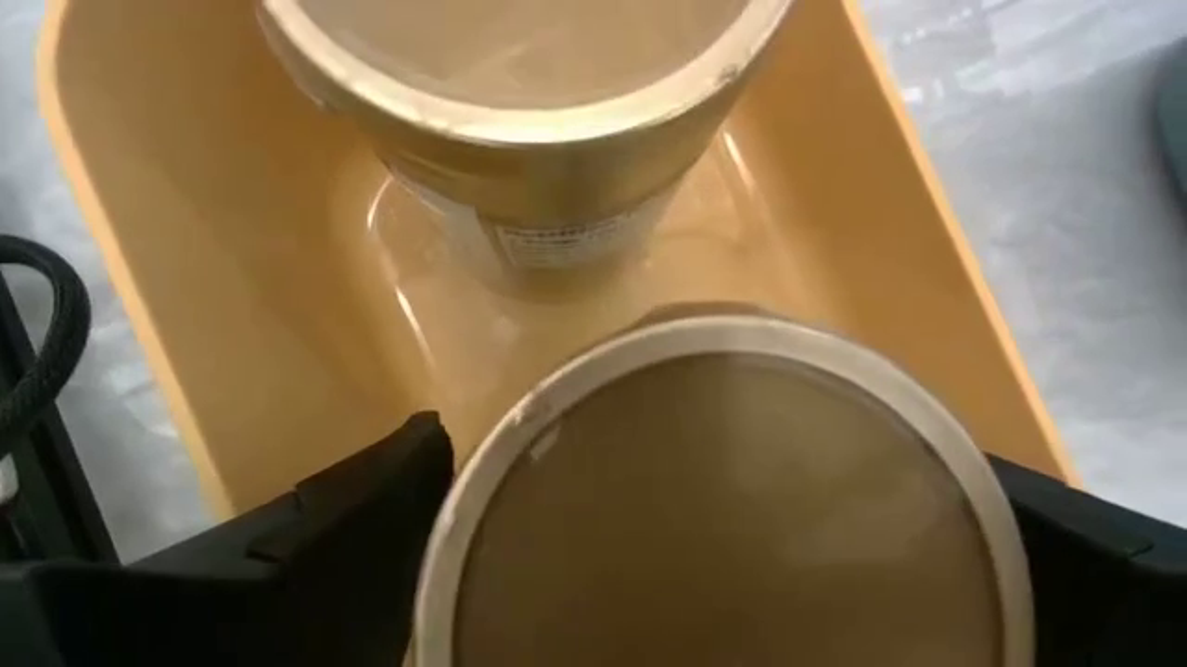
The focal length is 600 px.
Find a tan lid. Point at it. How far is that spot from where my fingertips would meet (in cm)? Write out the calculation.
Where the fingertips would meet: pixel (654, 443), depth ≈ 11.0 cm
Tan lid: pixel (744, 515), depth ≈ 6.6 cm
Forward = object depth − fingertip depth = 6.6 − 11.0 = -4.4 cm
Right of the fingertips ≈ 0.6 cm
Down from the fingertips ≈ 0.0 cm
Distance = √(forward² + right² + down²) = √((-4.4)² + 0.6² + 0.0²) = 4.4 cm
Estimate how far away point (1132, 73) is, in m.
0.181
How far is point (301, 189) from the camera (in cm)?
14.3
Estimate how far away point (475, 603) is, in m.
0.065
